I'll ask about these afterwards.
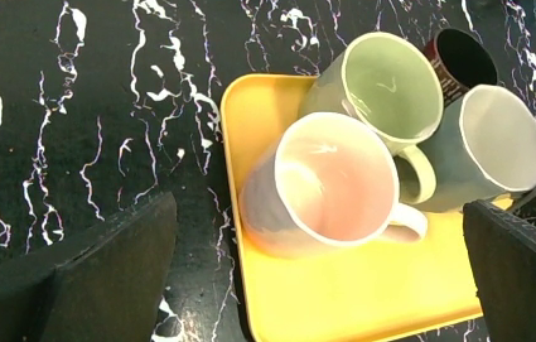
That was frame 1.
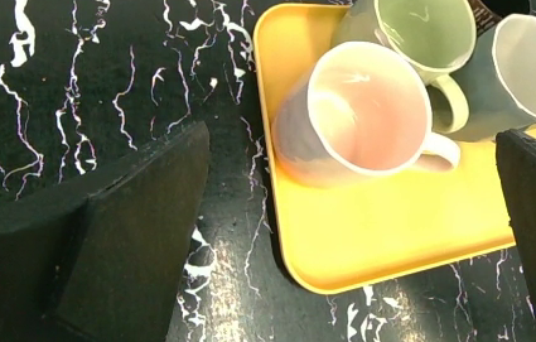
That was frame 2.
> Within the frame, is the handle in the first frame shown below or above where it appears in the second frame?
Below
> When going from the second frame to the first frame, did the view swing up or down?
Up
